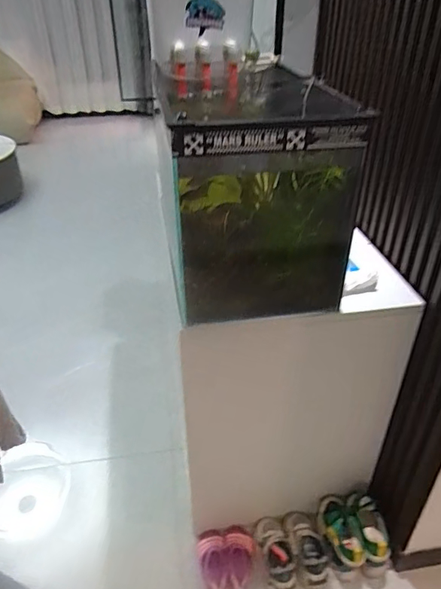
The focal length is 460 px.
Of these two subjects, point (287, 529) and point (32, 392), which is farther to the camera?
point (32, 392)

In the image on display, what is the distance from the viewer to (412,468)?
1.084 metres

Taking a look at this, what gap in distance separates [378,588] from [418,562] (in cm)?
12.9

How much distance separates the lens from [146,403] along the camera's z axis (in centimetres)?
170.5

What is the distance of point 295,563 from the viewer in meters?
1.118

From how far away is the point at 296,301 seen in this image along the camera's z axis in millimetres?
880

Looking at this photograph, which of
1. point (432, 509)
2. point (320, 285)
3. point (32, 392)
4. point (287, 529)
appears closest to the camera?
point (320, 285)

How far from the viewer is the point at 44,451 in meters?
1.566

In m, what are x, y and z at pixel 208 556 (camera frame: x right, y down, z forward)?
(-0.032, 0.669, 1.174)

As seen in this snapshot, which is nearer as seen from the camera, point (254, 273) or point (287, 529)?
point (254, 273)

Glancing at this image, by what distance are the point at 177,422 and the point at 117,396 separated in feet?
0.894

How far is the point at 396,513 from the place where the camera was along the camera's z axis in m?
1.118

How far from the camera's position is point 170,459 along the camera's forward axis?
1.460 meters

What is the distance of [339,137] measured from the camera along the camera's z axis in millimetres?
687

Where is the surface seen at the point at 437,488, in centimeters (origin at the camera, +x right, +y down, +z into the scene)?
(49.0, 43.7, 103.9)

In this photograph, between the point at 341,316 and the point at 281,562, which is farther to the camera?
the point at 281,562

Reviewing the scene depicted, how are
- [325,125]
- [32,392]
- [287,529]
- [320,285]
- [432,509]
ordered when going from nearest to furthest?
[325,125] < [320,285] < [432,509] < [287,529] < [32,392]

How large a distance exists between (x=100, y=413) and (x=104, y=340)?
37.2cm

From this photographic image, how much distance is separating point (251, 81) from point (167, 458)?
1119 mm

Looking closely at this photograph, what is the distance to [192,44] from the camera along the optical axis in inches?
45.53

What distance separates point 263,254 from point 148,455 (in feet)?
2.955

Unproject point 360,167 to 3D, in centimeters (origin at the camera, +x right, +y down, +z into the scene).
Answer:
(21.9, -19.9, 72.2)

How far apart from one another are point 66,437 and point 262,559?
78.5cm
